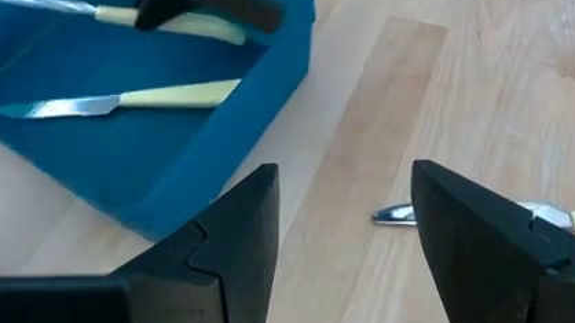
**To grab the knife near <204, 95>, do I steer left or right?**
Left.

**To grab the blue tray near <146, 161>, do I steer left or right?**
Left.

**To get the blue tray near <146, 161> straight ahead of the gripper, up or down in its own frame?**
Down.

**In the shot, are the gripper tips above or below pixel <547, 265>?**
Above.

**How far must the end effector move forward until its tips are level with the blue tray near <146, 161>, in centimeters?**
17.2 centimeters.

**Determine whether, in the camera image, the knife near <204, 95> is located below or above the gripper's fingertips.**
Above.

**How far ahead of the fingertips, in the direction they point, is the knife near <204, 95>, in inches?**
7.9 inches.

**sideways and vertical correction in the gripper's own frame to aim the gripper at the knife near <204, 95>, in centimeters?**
Left 7.9 centimeters, then down 4.9 centimeters.

